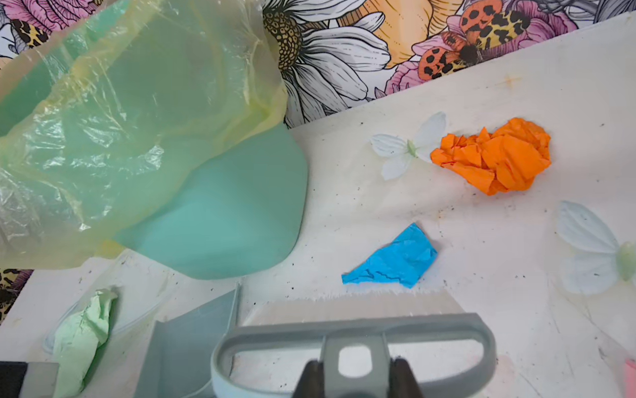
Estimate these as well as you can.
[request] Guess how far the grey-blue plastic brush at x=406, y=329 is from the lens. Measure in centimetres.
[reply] 10.8 cm
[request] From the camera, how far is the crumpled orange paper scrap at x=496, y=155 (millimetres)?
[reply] 337 mm
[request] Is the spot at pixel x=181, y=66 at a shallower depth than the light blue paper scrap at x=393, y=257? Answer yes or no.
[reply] Yes
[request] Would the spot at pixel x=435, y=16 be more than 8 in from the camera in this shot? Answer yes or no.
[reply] Yes
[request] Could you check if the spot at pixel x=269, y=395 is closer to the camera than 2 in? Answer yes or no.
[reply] No
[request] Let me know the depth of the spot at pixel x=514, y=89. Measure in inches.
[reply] 15.2 in
